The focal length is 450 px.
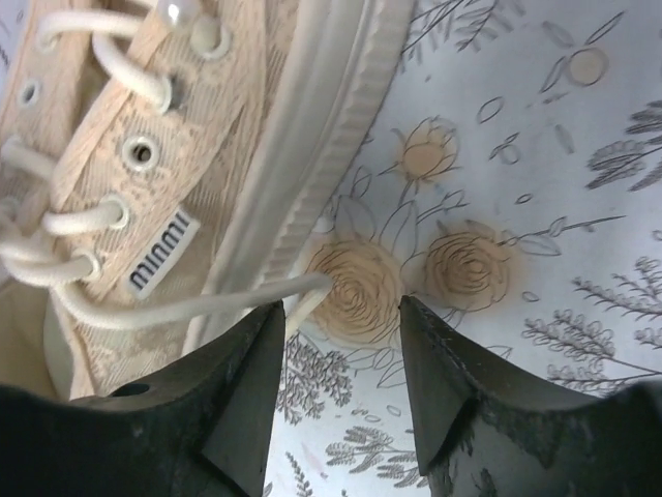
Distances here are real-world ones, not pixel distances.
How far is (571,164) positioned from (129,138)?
4.56 inches

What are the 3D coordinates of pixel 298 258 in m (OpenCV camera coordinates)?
(-0.012, 0.004, 0.167)

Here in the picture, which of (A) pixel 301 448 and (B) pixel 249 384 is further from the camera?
(A) pixel 301 448

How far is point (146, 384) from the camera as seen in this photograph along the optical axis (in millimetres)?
80

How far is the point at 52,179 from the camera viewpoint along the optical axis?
112 millimetres

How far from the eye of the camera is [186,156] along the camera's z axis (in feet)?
0.358

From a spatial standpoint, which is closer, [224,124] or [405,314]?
[224,124]

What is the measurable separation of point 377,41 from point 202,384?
0.324ft

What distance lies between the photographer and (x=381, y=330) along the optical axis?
0.159 m

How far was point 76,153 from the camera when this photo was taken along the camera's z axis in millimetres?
110

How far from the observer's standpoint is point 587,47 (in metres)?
0.114

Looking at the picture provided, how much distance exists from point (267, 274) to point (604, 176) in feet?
0.337

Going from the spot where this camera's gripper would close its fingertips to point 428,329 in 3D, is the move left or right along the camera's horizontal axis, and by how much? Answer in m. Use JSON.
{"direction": "right", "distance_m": 0.020}

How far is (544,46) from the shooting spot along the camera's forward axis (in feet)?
0.387

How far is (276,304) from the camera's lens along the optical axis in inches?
5.39

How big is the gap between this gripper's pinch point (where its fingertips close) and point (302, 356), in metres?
0.039

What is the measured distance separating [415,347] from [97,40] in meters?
0.109

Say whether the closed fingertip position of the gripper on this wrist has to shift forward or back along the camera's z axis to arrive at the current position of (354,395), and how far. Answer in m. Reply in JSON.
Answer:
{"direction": "forward", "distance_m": 0.021}

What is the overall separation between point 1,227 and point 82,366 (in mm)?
40

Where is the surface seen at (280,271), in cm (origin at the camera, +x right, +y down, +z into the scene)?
(-1.7, 0.8, 15.5)

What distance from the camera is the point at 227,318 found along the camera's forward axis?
0.132 meters

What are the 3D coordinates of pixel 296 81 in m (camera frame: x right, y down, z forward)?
(-0.008, -0.040, 0.108)

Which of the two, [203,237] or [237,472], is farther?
[203,237]

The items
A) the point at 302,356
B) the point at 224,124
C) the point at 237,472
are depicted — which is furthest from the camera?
the point at 302,356

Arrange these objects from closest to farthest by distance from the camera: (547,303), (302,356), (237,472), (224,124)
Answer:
(237,472)
(224,124)
(547,303)
(302,356)

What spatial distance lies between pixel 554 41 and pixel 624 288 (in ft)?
0.230

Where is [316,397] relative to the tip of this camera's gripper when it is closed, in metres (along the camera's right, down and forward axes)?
(-0.010, 0.039, 0.029)
